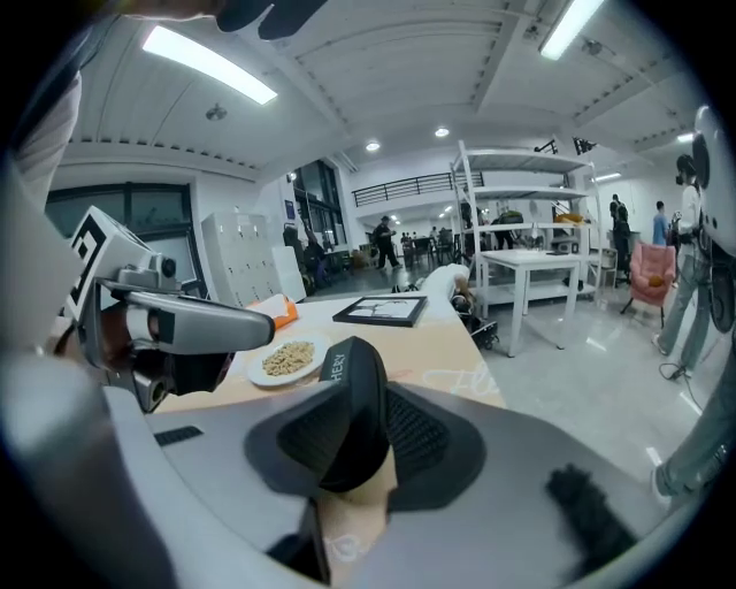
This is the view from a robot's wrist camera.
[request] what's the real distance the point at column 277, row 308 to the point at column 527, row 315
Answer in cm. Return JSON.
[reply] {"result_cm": 216.9}
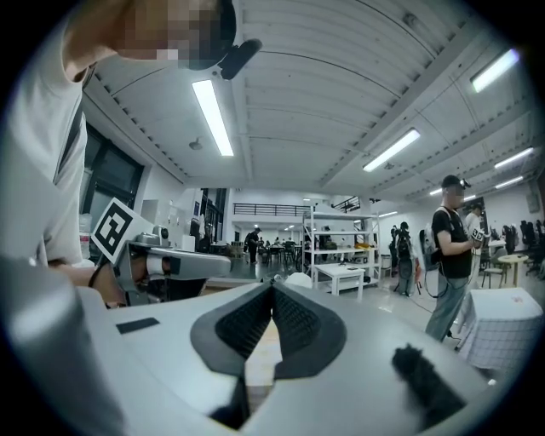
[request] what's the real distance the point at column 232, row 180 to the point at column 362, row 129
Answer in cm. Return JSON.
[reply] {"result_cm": 293.4}
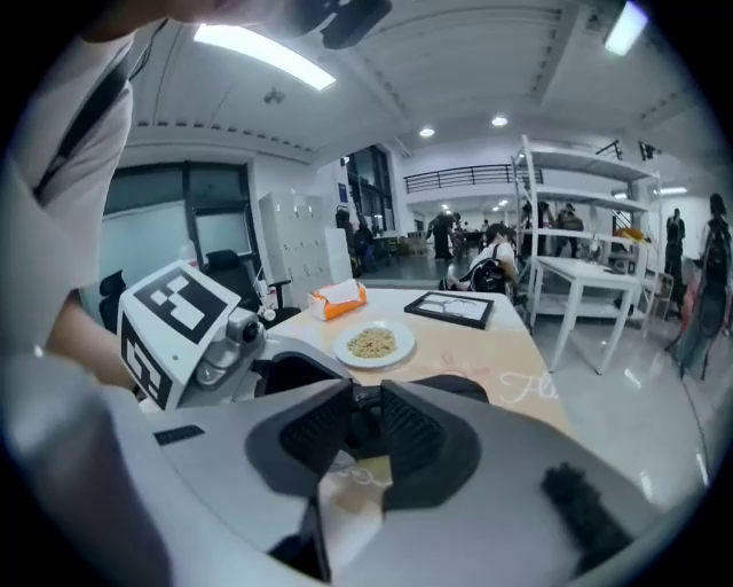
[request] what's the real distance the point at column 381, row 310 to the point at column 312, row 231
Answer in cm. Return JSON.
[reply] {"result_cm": 241.4}
